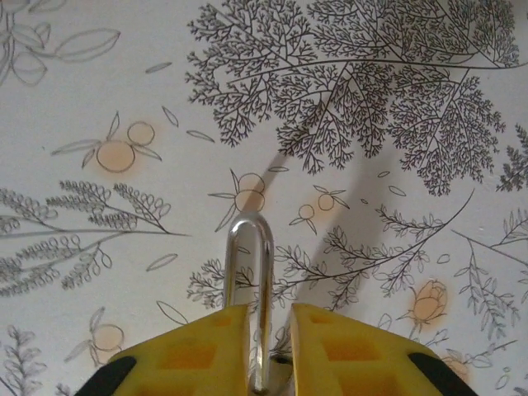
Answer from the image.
Distance between end-effector fingertips and the padlock near 250,272? (Unit: mm) Just the number. -> 28
